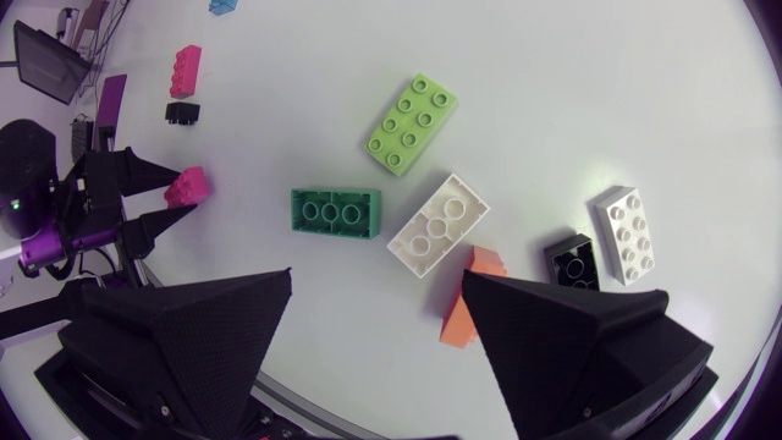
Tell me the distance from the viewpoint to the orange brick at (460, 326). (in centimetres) 16.0 cm
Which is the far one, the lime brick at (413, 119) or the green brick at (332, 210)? The green brick
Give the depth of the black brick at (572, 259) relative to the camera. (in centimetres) 14.3 cm
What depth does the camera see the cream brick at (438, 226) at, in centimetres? 16.9 cm
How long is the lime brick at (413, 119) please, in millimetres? 63 mm
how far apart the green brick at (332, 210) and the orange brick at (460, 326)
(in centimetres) 11.7 cm
